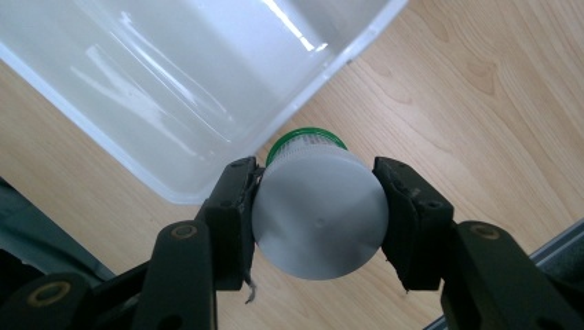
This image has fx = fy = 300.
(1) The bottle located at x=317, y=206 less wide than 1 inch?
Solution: Nope
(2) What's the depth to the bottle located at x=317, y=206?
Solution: 8.5 centimeters
